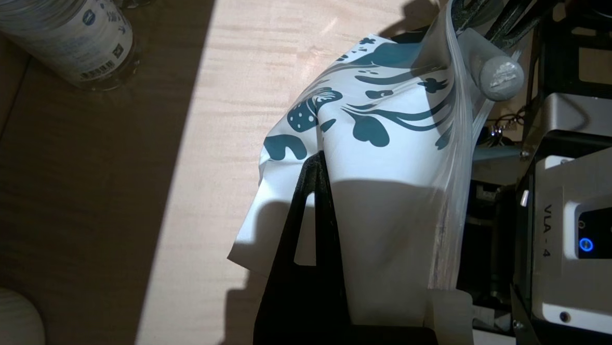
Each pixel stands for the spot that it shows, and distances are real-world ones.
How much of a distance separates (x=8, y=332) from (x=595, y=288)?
470 mm

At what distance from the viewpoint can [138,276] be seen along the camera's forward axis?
0.25m

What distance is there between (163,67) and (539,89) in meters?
0.46

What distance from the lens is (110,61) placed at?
0.25 meters

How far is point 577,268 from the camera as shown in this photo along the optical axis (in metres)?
0.34

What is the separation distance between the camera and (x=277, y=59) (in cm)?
29.2

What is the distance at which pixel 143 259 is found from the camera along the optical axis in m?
0.25

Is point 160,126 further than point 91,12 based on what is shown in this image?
Yes

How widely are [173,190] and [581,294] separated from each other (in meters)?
0.39

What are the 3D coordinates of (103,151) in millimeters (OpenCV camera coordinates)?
(-164, -17, 269)

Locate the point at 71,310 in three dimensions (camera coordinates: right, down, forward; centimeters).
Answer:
(-17.1, 10.0, 24.0)

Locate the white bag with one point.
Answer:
[388,155]

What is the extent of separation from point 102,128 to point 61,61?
0.06 m

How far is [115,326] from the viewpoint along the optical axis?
238 mm

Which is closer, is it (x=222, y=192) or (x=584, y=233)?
(x=222, y=192)

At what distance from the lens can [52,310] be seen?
0.786 ft

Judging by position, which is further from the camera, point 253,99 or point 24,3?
point 253,99

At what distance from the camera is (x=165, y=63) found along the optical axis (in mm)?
288
